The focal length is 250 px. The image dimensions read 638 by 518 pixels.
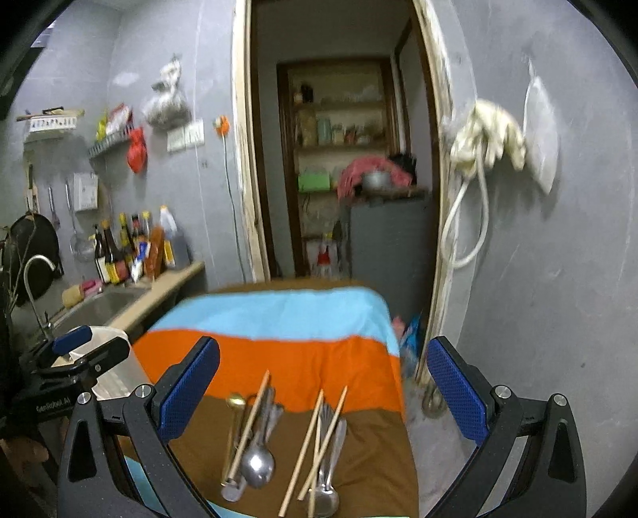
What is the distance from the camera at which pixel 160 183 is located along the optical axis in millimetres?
790

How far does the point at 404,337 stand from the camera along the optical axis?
1236 millimetres

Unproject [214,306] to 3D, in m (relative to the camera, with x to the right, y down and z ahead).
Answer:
(-0.256, 0.092, 0.548)

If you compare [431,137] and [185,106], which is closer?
[185,106]

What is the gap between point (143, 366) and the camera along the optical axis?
360 millimetres

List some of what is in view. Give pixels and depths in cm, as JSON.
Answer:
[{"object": "steel spoon", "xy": [257, 464], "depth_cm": 21.0}]

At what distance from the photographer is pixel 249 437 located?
0.823 ft

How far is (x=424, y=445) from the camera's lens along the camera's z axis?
2.501 ft

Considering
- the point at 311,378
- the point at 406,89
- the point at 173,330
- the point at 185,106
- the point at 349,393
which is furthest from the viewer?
the point at 406,89

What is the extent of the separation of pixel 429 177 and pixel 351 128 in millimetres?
911

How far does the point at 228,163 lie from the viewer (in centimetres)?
76.0

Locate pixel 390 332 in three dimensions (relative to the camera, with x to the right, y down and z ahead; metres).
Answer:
(0.145, 0.134, 0.485)

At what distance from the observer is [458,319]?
35.76 inches

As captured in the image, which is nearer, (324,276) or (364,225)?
(364,225)

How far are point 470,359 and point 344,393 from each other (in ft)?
2.519

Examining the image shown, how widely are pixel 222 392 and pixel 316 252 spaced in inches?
76.27

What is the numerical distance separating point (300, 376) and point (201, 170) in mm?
777

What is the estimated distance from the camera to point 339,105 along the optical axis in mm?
1733
